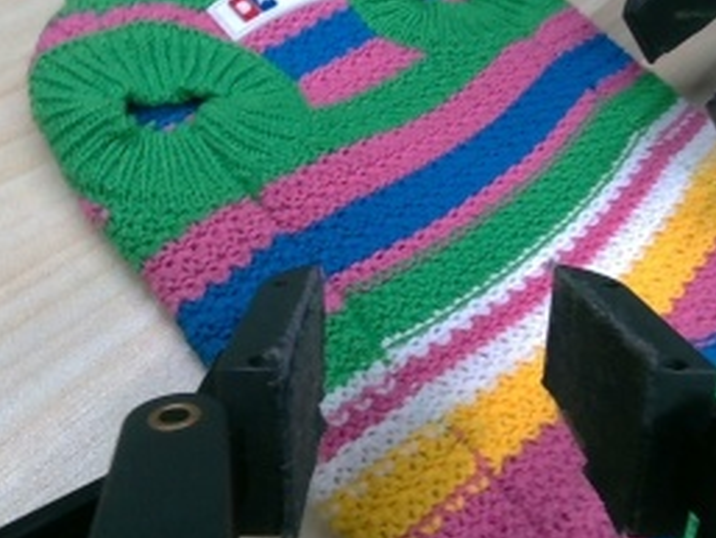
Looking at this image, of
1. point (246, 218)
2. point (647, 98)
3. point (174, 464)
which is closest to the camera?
point (174, 464)

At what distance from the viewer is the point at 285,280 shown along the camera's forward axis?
9.5cm

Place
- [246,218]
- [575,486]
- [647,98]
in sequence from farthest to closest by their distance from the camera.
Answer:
[647,98] → [246,218] → [575,486]

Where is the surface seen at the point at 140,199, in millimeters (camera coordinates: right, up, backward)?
(-49, 16, -139)

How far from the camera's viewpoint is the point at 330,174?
0.484 ft

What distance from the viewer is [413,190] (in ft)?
0.497

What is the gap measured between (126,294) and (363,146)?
67 millimetres

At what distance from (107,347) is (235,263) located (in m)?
0.032

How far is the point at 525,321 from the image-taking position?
0.139 meters

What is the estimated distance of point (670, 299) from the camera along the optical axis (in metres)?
0.147

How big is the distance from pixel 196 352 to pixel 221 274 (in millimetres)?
17

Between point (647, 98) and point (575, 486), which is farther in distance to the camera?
point (647, 98)

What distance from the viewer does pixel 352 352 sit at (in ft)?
0.422

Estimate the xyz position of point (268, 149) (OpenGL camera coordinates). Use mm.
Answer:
(-21, 29, -148)

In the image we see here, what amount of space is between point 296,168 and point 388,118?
34 mm

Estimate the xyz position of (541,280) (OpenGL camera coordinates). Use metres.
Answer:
(0.045, -0.003, -0.145)

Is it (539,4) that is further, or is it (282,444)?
(539,4)

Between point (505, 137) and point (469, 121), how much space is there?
11 mm

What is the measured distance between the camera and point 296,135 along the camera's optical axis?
151 millimetres

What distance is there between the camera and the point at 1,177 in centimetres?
14.9

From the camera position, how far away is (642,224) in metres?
0.157

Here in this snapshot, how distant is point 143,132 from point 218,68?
30 mm
